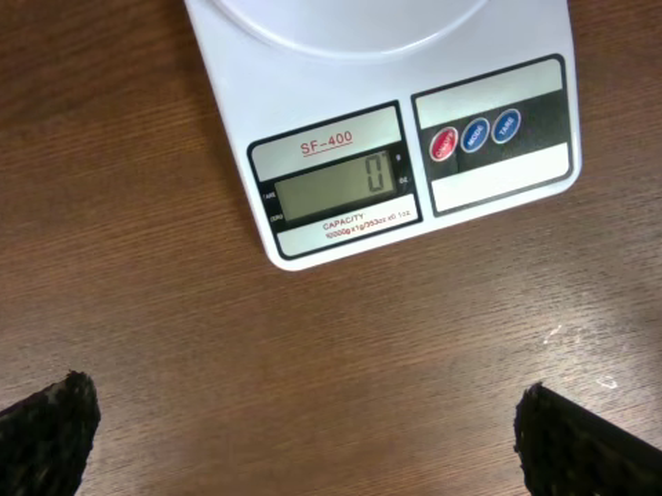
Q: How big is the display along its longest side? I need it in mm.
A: 51 millimetres.
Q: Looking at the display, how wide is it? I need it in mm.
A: 17 millimetres.
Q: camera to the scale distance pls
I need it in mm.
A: 191 millimetres.
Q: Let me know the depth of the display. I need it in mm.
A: 199 millimetres.
